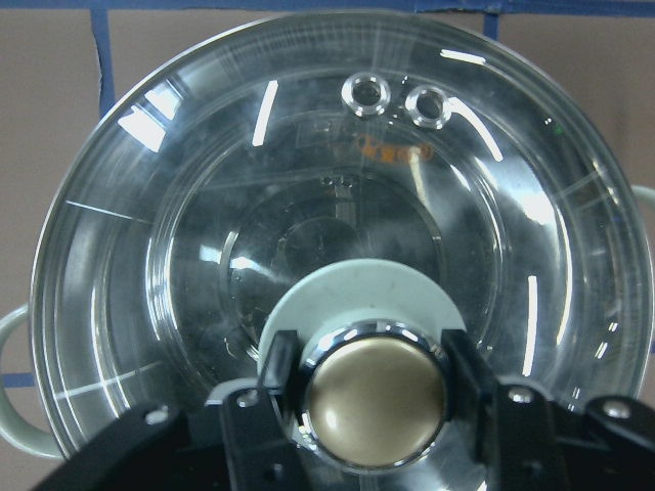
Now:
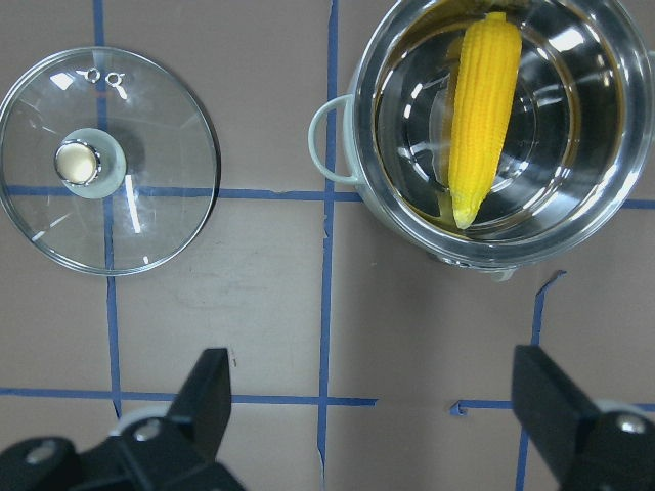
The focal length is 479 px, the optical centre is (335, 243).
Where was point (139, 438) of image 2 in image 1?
on the gripper
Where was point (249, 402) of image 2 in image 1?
out of view
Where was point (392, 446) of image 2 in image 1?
out of view
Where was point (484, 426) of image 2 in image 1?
out of view
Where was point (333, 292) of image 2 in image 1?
out of view
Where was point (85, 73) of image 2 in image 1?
out of view
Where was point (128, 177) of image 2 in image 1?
out of view
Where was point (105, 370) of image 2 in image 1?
out of view
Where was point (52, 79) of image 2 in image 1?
out of view
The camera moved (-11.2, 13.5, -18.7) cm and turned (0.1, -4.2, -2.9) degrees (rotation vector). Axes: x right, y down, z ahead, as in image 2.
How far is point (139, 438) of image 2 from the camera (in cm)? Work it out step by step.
In image 1: it moves with the camera, so can't triangulate
Estimated depth ≈ 9.6 cm
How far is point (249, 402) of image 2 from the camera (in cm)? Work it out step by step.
In image 1: out of view, so can't triangulate
Estimated depth ≈ 55.2 cm
